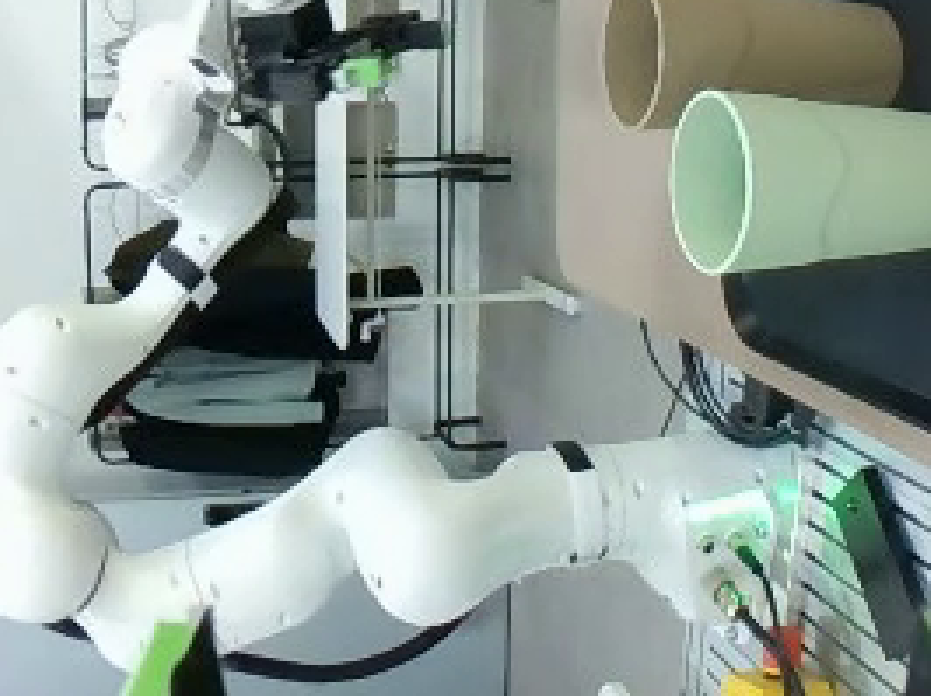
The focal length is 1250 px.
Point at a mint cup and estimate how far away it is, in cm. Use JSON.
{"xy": [782, 180], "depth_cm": 55.0}
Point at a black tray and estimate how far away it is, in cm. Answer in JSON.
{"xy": [915, 334], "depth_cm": 69.3}
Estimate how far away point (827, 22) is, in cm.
67.5
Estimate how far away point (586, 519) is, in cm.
110.6
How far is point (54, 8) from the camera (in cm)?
417.2
